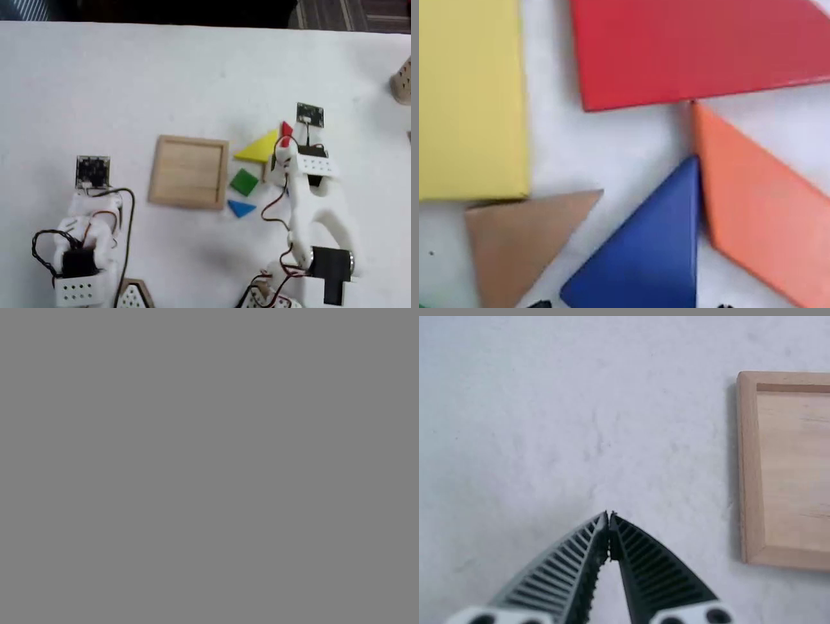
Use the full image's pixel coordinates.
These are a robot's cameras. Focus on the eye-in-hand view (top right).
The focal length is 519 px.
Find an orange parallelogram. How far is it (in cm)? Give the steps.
Pixel: (781, 227)
Opposite edges: (750, 273), (813, 184)
Apparent span = sqrt((813 - 750)**2 + (273 - 184)**2) = 109 px
Real span ~ 2.5 cm
Distance from the camera = focal length * real span / apparent span = 519 * 2.5 / 109 = 11.9 cm
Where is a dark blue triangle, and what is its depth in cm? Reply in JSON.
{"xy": [648, 285], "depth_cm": 13.1}
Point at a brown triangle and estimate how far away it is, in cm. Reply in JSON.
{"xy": [523, 246], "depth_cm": 13.3}
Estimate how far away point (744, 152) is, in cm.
12.1
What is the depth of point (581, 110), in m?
0.127
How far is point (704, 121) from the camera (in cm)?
12.0
